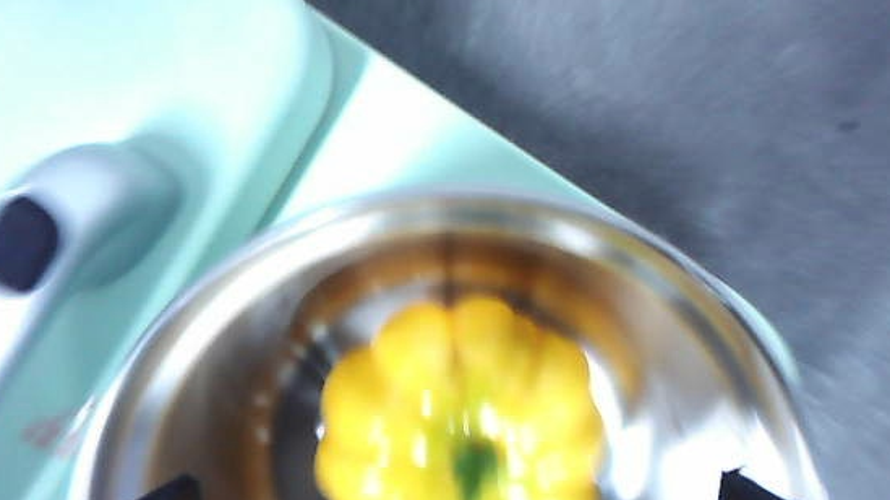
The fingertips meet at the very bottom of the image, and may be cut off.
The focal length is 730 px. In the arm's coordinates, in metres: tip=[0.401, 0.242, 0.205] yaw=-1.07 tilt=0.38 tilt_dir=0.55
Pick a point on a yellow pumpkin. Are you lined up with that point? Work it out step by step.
Yellow pumpkin: pixel (459, 450)
Where the gripper would land: (466, 443)
Offset right in the picture: about -0.002 m
Offset up in the picture: about -0.002 m
Picture right, in the arm's axes = (cos(yaw), sin(yaw)) = (cos(-1.07), sin(-1.07)) = (0.480, -0.877)
Picture up, in the arm's axes = (-sin(yaw), cos(yaw)) = (0.877, 0.480)
Move = offset right * picture right + offset up * picture up = -0.002 * (0.480, -0.877) + (-0.002) * (0.877, 0.480) = (-0.003, 0.001) m
Goal = tip + move = (0.401, 0.242) + (-0.003, 0.001) = (0.398, 0.243) m
Length of the move = sqrt((-0.003)^2 + 0.001^2) = 0.003 m
Lined up (within 0.02 m)? 0.003 < 0.02, so yes
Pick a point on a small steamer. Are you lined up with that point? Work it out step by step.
Small steamer: pixel (169, 405)
Where the gripper would land: (466, 443)
Offset right in the picture: about -0.063 m
Offset up in the picture: about 0.012 m
Picture right, in the arm's axes = (cos(yaw), sin(yaw)) = (cos(-1.07), sin(-1.07)) = (0.480, -0.877)
Picture up, in the arm's axes = (-sin(yaw), cos(yaw)) = (0.877, 0.480)
Move = offset right * picture right + offset up * picture up = -0.063 * (0.480, -0.877) + 0.012 * (0.877, 0.480) = (-0.020, 0.061) m
Goal = tip + move = (0.401, 0.242) + (-0.020, 0.061) = (0.381, 0.303) m
Length of the move = sqrt((-0.020)^2 + 0.061^2) = 0.064 m
Lined up (within 0.02 m)? 0.064 >= 0.02, so no
